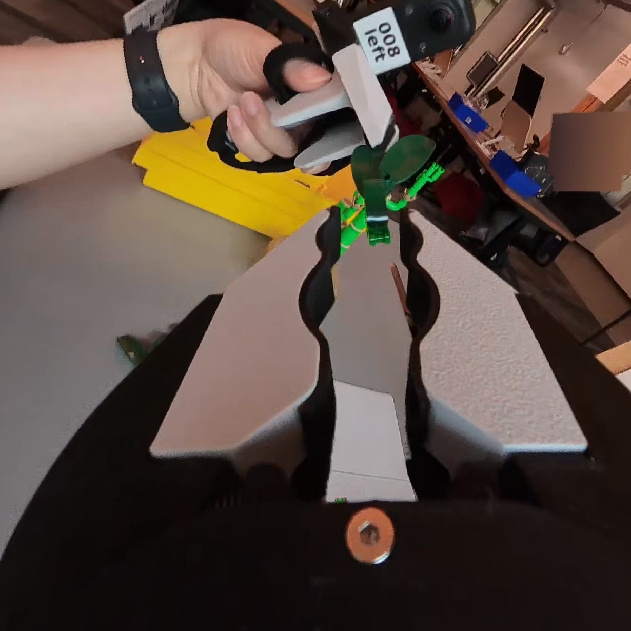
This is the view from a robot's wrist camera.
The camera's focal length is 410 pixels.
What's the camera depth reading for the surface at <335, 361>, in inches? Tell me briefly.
About 19.8 in.
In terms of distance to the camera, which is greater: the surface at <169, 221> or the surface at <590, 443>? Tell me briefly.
The surface at <169, 221>.
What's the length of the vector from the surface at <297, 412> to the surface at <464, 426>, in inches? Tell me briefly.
Somewhere around 1.1 in.
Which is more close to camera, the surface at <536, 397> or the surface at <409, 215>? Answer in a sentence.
The surface at <536, 397> is the nearer one.
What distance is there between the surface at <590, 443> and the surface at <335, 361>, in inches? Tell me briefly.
roughly 17.4 in
